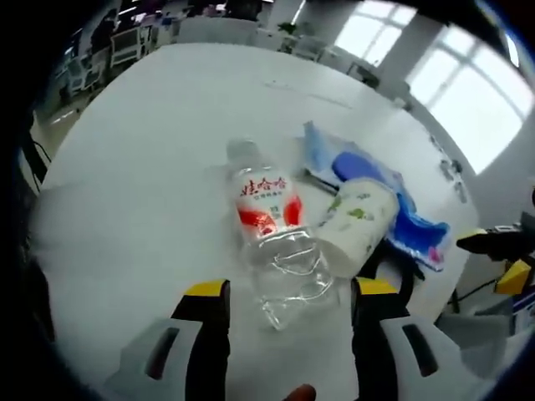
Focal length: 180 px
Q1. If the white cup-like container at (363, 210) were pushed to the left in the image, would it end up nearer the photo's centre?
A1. yes

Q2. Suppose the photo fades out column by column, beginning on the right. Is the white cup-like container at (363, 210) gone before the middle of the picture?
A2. yes

